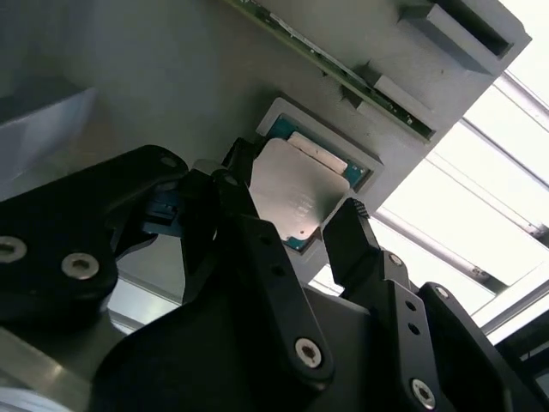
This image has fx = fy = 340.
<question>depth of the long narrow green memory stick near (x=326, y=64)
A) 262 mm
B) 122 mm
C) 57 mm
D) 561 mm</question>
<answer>B</answer>
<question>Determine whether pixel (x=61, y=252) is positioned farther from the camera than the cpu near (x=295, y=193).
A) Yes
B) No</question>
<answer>B</answer>
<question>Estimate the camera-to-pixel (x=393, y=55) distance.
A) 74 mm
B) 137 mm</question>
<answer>B</answer>
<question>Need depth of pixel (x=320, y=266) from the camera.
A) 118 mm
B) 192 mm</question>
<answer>B</answer>
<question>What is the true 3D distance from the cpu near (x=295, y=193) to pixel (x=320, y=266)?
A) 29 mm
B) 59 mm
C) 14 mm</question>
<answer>B</answer>
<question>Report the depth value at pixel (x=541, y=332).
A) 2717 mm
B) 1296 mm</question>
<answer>B</answer>
